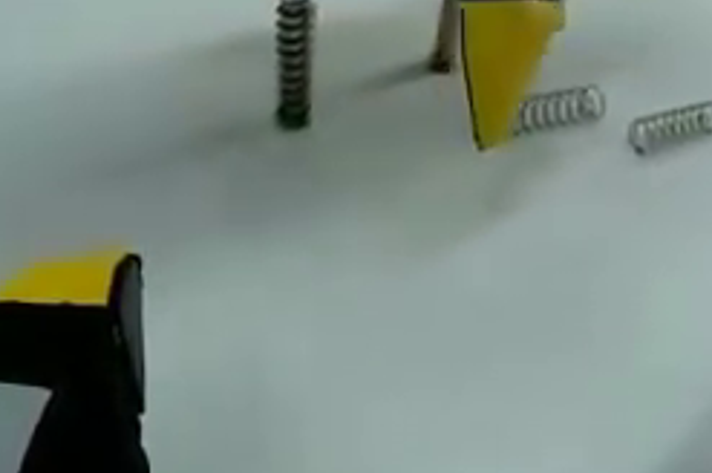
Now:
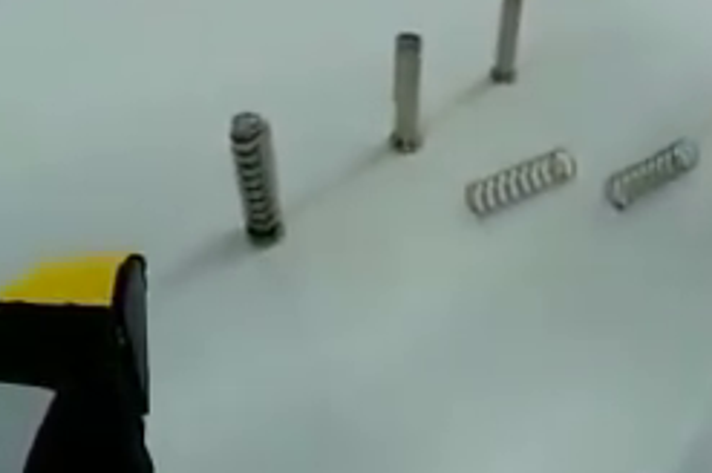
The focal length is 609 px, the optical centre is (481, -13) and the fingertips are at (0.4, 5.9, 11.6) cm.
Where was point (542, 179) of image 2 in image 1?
[570, 113]
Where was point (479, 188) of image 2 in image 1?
[508, 111]
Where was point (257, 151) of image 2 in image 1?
[303, 28]
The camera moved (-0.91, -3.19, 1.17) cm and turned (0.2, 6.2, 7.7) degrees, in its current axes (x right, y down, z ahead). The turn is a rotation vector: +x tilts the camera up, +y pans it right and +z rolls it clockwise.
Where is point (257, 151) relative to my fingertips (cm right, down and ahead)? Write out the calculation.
Same point in image 1: (303, 28)
Lens distortion: too large to triangulate
Depth by eye ≈ 20.0 cm
Right of the camera ≈ -7.9 cm
Down from the camera ≈ 5.8 cm
From the fingertips = (right, down, depth) - fingertips = (-7.9, 5.8, 20.0) - (0.4, 5.9, 11.6) = (-8.3, -0.1, 8.4) cm
Would closing now pinch that exact spot? no
